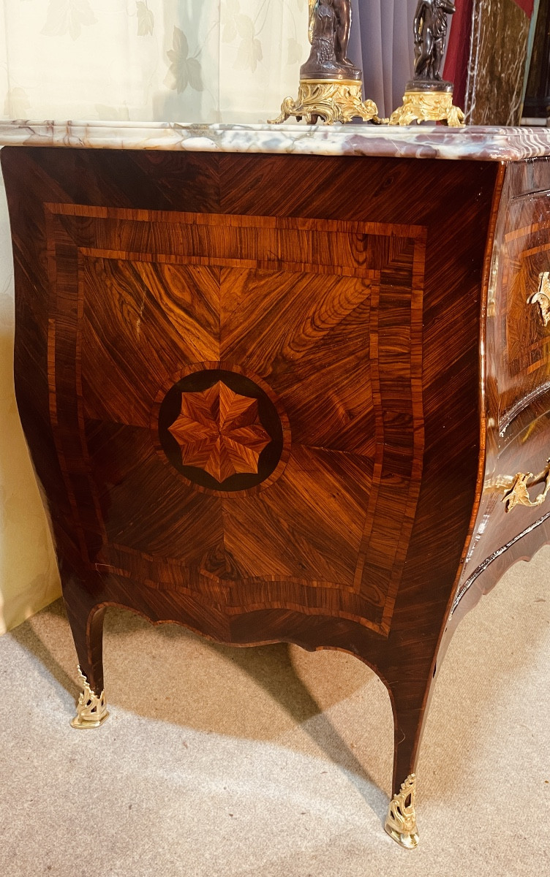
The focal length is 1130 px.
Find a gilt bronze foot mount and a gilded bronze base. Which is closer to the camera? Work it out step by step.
Gilt bronze foot mount: pixel (404, 815), depth ≈ 123.4 cm
Gilded bronze base: pixel (327, 102), depth ≈ 145.4 cm
Depths: 123.4 < 145.4
Closer: gilt bronze foot mount
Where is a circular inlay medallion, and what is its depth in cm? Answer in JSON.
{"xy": [220, 430], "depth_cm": 115.1}
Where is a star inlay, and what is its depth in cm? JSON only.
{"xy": [219, 431], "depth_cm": 115.2}
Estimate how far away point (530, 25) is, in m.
1.872
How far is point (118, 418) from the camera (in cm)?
119.4
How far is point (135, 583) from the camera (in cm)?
128.6
